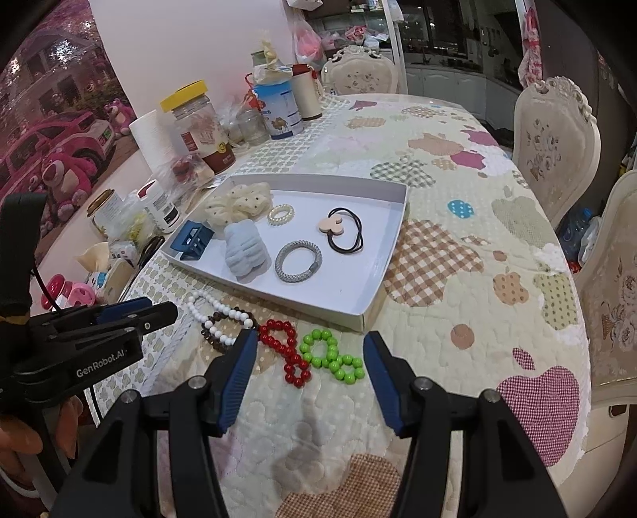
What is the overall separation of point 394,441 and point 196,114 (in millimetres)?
677

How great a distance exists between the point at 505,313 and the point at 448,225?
5.47 inches

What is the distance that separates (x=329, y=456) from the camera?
15.9 cm

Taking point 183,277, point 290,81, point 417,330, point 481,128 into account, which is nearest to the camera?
point 417,330

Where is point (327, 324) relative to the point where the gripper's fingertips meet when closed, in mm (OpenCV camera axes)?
(18, 15, 110)

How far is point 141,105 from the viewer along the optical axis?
41.2 centimetres

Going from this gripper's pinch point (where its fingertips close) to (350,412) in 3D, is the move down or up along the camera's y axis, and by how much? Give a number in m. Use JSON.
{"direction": "down", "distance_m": 0.082}

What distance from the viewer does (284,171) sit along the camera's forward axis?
0.47m

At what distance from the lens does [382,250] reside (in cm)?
27.7

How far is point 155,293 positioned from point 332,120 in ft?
2.13

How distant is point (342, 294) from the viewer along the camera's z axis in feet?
0.83

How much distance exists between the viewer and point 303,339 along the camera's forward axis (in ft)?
0.74

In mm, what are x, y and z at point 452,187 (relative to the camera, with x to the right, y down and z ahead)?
(233, -136, 324)

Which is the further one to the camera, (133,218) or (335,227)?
(133,218)

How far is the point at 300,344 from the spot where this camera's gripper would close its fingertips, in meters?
0.10

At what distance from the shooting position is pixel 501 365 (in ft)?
0.53

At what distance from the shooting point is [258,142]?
630 mm

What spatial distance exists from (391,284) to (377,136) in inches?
16.21

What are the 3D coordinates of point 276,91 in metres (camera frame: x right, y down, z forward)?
(-0.079, -0.462, 0.495)

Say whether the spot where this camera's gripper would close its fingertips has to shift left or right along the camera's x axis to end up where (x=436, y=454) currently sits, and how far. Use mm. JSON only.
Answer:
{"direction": "right", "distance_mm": 33}

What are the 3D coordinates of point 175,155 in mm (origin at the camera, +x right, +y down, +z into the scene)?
(-334, -296, 501)

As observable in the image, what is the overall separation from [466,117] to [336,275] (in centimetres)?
69.3

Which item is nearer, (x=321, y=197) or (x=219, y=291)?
(x=219, y=291)

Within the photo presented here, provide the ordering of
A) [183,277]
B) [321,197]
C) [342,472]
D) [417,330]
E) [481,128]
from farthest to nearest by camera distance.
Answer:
[481,128], [321,197], [183,277], [417,330], [342,472]

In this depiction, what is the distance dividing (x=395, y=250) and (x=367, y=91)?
4.794 feet

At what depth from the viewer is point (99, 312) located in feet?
0.46

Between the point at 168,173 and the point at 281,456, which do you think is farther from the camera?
the point at 168,173
